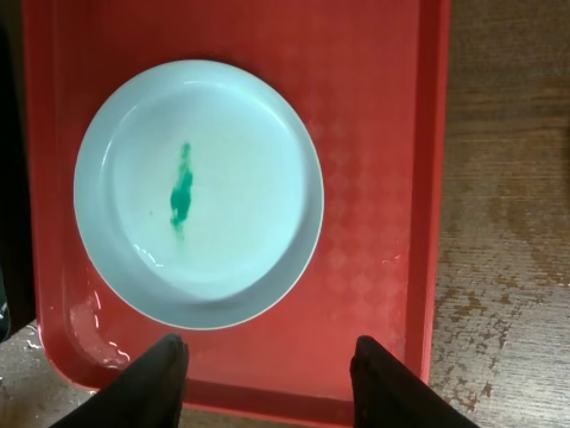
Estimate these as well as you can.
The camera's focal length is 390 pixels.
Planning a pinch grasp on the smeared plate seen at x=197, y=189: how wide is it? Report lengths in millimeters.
Maybe 189 millimeters.
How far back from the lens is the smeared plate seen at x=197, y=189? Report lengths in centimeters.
About 29 centimeters.
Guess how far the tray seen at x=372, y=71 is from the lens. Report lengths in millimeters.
It's about 255 millimeters away.
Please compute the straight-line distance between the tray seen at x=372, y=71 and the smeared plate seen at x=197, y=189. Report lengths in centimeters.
Close to 15 centimeters.
